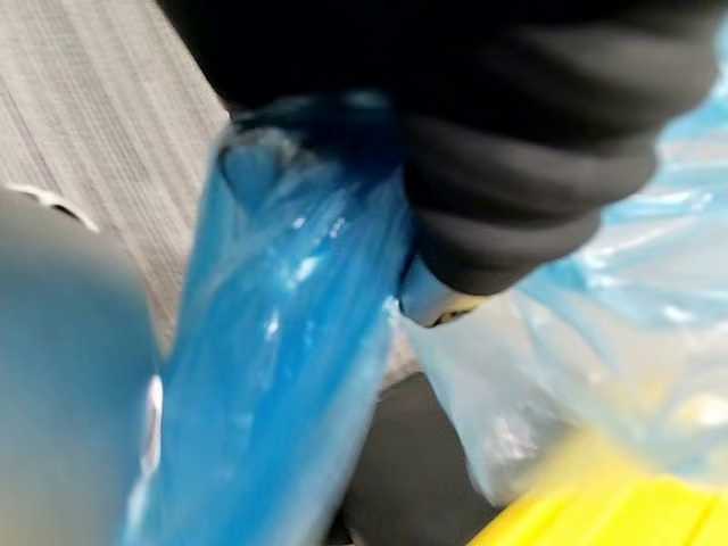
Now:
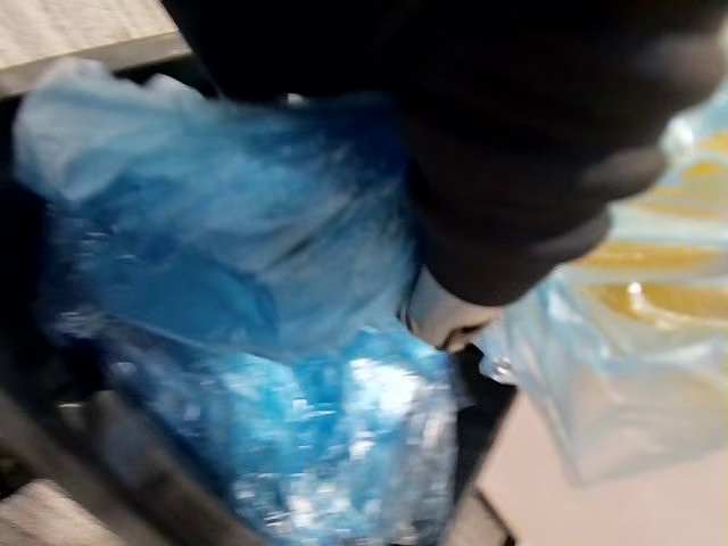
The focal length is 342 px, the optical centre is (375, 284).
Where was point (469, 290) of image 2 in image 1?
on the gripper
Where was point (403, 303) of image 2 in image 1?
moved
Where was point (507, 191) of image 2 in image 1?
on the gripper
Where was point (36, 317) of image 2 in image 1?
out of view
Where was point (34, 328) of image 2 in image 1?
out of view
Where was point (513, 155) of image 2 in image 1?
on the gripper
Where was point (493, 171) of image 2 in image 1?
on the gripper
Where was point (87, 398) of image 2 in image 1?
out of view
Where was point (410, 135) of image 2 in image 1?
on the gripper
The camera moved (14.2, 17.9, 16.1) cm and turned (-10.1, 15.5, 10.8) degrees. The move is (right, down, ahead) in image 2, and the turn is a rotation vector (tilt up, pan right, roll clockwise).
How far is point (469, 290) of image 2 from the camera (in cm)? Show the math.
Same point in image 1: it moves with the camera, so can't triangulate
Depth: about 9.4 cm
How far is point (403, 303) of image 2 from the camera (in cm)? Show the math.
Same point in image 1: it moved, so can't triangulate
Depth: about 10.8 cm
